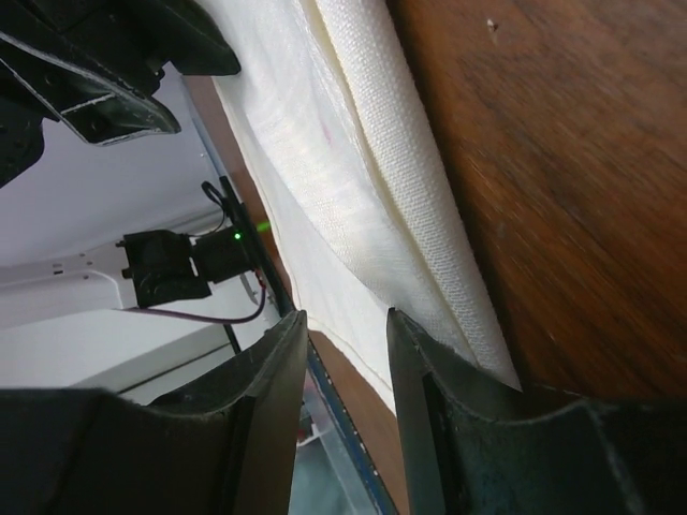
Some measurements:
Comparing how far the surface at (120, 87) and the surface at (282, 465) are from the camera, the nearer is the surface at (282, 465).
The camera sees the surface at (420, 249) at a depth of 10.0 centimetres.
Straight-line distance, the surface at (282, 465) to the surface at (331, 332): 16.9 centimetres.
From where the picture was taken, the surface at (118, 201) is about 75.5 centimetres away.
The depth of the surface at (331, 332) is 26.6 centimetres.
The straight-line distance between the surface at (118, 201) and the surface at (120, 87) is 63.6 centimetres.
